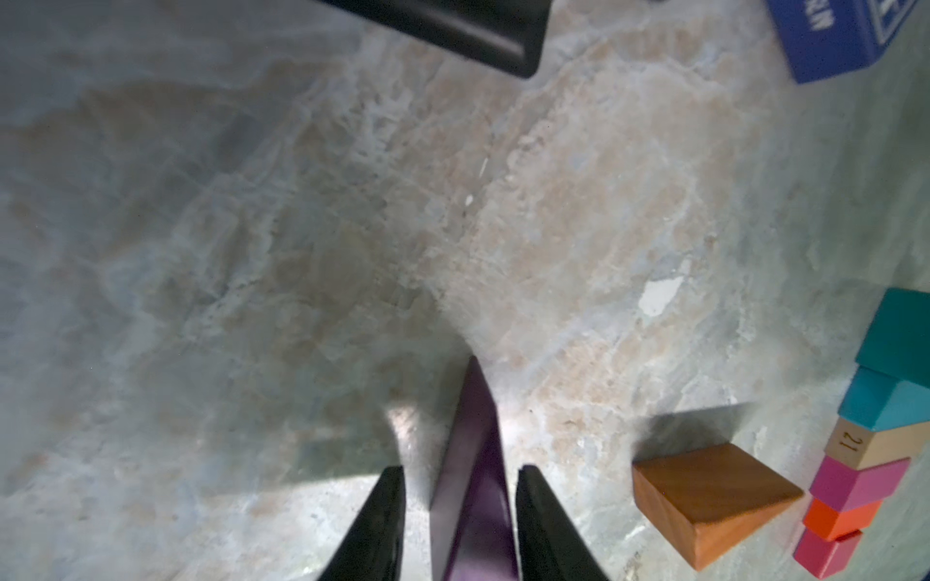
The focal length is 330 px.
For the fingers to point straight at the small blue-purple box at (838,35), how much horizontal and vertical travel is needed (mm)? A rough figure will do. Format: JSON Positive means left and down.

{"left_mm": -104, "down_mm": -108}

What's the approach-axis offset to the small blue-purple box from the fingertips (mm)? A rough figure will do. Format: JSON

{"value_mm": 48}

